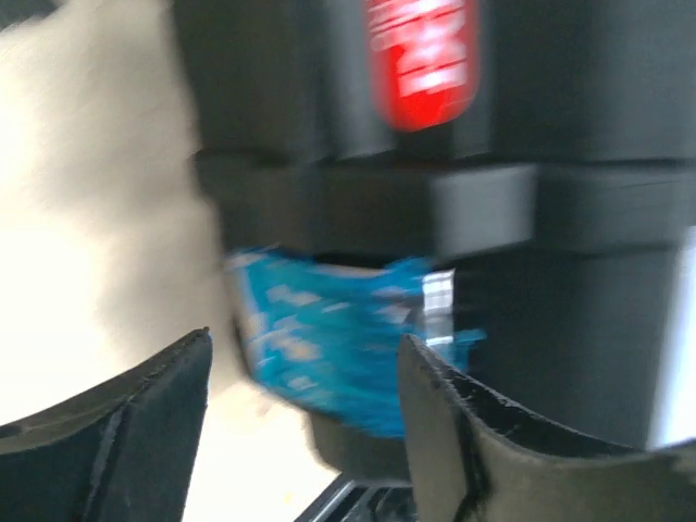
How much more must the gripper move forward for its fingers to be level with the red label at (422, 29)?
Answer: 4.8 cm forward.
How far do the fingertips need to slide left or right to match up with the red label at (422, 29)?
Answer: I'd say 3.3 cm to the right.
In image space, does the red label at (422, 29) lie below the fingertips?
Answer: No.
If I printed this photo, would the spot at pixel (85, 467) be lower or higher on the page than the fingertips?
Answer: In the photo, the spot at pixel (85, 467) appears lower than the fingertips.
